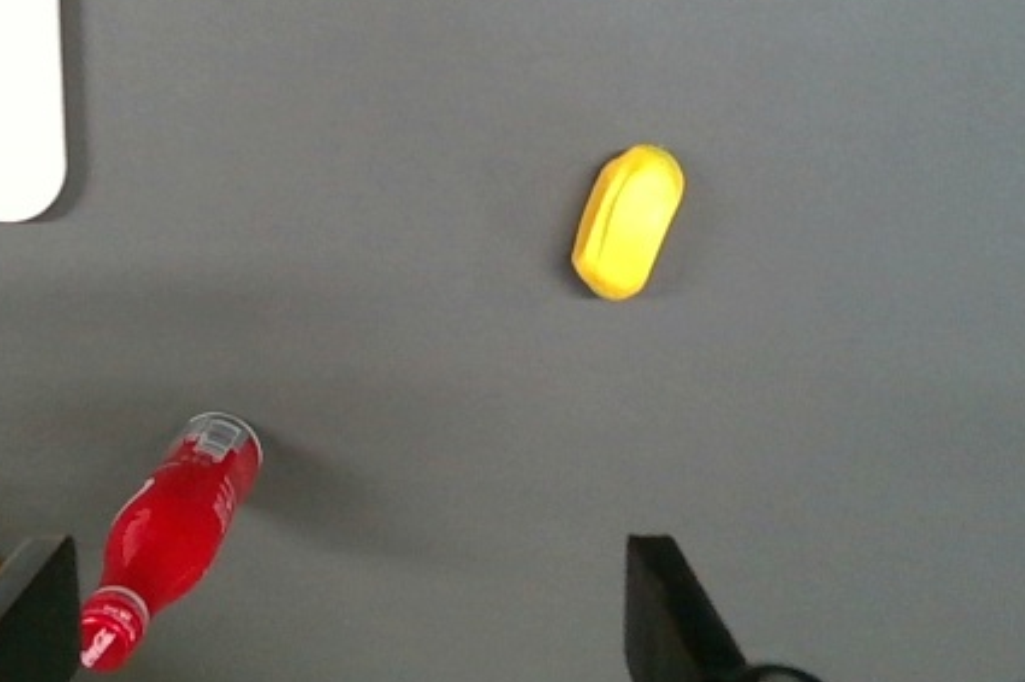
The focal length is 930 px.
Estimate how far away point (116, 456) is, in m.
0.568
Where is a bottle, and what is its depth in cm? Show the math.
Pixel: (165, 533)
Endpoints: (121, 510), (204, 575)
Size in the image = sqrt((204 - 121)^2 + (575 - 510)^2) = 105 px
True size ≈ 5.2 cm
Depth = focal length * true size / size in the image = 930 * 5.2 / 105 = 46.1 cm
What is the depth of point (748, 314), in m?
0.527
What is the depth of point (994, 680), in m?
0.569
